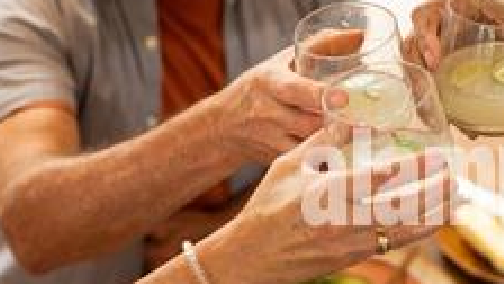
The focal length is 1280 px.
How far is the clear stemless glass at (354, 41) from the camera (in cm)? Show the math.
Edge pixels: (294, 51), (399, 25)
True size ≈ 10.7 cm
Apparent size = √((399 - 294)² + (51 - 25)²) = 108 px
Depth = focal length × true size / apparent size = 1280 × 10.7 / 108 = 126.8 cm
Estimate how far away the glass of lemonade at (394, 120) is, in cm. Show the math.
Edge pixels: (325, 126), (443, 109)
True size ≈ 10.1 cm
Apparent size = √((443 - 325)² + (126 - 109)²) = 119 px
Depth = focal length × true size / apparent size = 1280 × 10.1 / 119 = 108.6 cm
